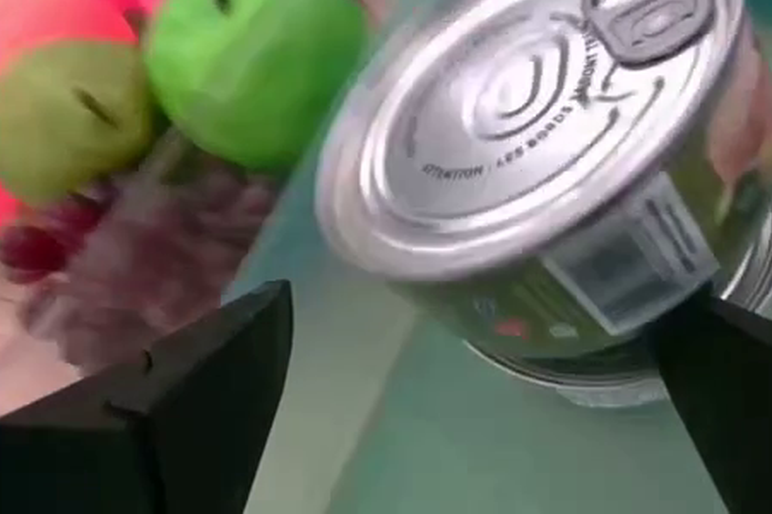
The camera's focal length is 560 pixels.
Prompt: To retreat from the green apple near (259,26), should a gripper at the image's centre head left or right in the picture?
1: left
2: right
Response: 2

Prompt: In the camera image, if the gripper moves a little to the right, is it moving away from or toward the green apple?
1: toward
2: away from
Response: 2

